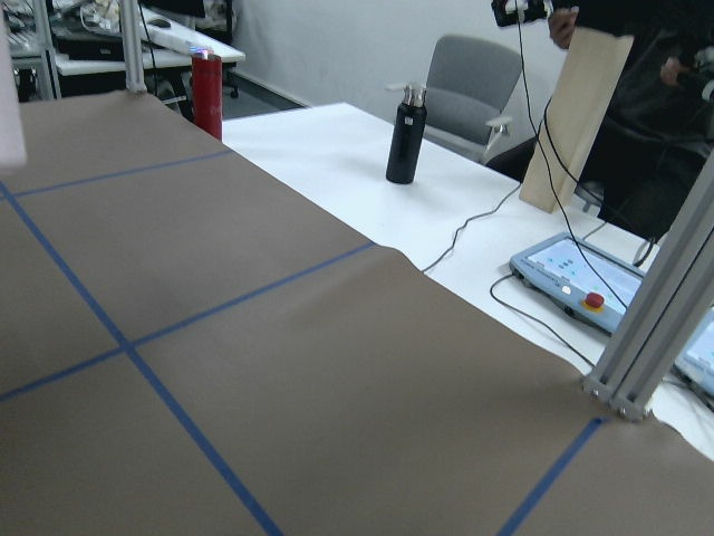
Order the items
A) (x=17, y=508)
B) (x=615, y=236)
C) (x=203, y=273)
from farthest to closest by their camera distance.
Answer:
(x=615, y=236)
(x=203, y=273)
(x=17, y=508)

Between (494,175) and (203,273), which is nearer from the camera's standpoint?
(203,273)

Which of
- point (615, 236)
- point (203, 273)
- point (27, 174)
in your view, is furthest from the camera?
point (615, 236)

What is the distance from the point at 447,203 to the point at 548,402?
618 millimetres

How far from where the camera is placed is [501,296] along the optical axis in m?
0.87

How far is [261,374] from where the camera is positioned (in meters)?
0.60

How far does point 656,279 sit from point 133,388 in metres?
0.56

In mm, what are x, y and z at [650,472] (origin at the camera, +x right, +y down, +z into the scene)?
(317, 224, 557)

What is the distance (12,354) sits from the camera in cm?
57.1

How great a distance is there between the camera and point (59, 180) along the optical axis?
951 mm

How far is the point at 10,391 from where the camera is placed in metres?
0.53

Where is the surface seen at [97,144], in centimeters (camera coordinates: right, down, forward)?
(-56.6, -26.4, 112.0)

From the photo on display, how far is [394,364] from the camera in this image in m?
0.65

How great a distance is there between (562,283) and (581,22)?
0.50 meters

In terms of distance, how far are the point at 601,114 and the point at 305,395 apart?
0.90 m

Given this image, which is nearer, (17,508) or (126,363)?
(17,508)

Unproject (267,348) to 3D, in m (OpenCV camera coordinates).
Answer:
(-0.113, 0.103, 0.642)

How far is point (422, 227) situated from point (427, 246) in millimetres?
78

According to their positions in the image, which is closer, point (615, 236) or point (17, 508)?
point (17, 508)

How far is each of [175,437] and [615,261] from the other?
852 millimetres

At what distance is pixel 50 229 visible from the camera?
31.61 inches

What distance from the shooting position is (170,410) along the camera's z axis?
53.8 centimetres

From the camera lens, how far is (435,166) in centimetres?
136.9
